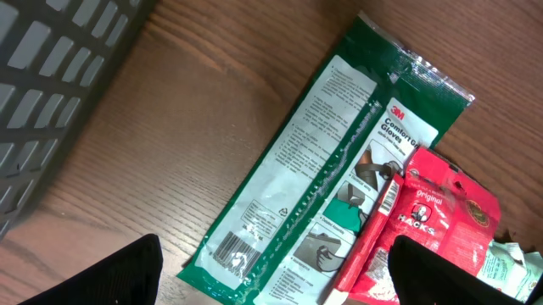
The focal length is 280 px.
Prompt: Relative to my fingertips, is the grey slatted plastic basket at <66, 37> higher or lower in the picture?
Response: Higher

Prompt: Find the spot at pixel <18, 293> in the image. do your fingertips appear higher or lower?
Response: Higher

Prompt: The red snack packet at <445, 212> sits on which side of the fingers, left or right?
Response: right

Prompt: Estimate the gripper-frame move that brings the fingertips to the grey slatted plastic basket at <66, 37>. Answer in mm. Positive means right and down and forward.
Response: (-121, -63, 102)

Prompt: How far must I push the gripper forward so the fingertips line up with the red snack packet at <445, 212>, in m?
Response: 0.128

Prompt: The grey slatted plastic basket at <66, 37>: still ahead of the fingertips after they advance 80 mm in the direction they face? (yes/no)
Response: Yes

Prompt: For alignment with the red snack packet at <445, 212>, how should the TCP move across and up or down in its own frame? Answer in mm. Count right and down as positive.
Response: (157, 85)

